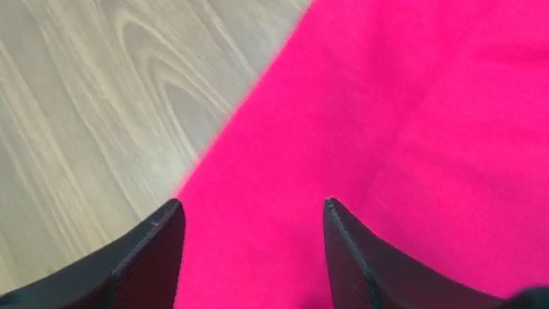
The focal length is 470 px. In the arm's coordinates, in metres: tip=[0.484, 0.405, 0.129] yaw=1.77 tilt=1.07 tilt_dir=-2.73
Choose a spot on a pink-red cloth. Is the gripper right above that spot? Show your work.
Pink-red cloth: pixel (454, 90)
Spot straight below the gripper: (323, 214)
Error right in the image ≈ 0.066 m
Error up in the image ≈ 0.055 m
Image right, in the arm's axes = (cos(yaw), sin(yaw)) = (cos(1.77), sin(1.77)) = (-0.198, 0.980)
Image up, in the arm's axes = (-sin(yaw), cos(yaw)) = (-0.980, -0.198)
Move = error right × image right + error up × image up = 0.066 × (-0.198, 0.980) + 0.055 × (-0.980, -0.198) = (-0.067, 0.054) m
Target = tip + move = (0.484, 0.405) + (-0.067, 0.054) = (0.417, 0.459) m
Distance to move = √((-0.067)² + 0.054²) = 0.086 m
Lined up (within 0.02 m)? 0.086 ≥ 0.02, so no
